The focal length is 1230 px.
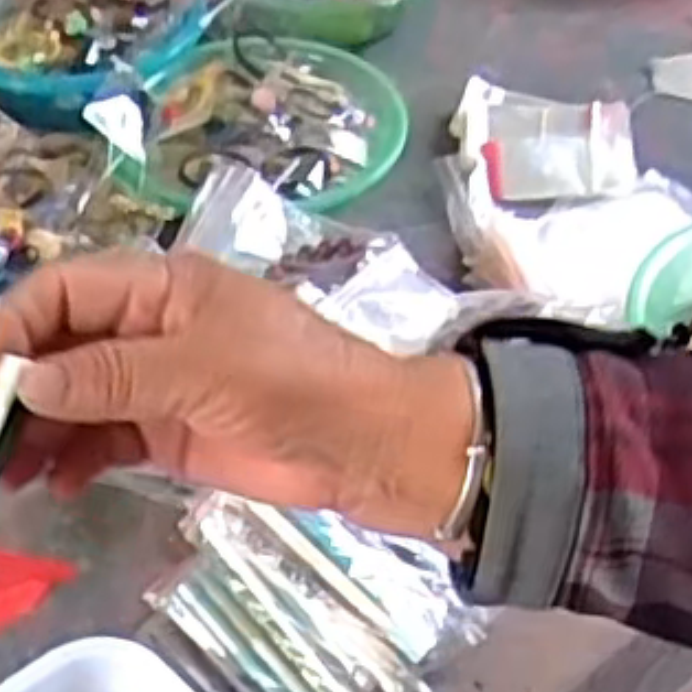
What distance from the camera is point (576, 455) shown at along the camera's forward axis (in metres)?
0.376

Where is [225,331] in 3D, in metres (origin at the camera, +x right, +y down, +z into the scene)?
(-0.036, -0.004, 0.369)

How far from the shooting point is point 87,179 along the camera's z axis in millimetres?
977

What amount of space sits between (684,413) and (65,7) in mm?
882

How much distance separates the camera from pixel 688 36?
125.9cm

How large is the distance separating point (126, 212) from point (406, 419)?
0.606m

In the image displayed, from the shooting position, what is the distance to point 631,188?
1068 millimetres

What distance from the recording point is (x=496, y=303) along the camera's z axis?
0.854 m

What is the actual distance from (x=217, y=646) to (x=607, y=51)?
0.843 m

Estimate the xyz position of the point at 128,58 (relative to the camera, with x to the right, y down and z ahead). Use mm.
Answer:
(-187, -246, 1107)

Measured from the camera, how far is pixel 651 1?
129.6cm

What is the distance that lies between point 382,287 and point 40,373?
541 mm

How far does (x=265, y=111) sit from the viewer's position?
104.6cm

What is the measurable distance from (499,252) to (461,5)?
0.359 m

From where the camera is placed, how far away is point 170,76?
1087 millimetres

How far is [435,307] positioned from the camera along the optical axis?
892 millimetres

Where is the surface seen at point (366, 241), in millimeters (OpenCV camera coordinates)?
(15, -74, 908)
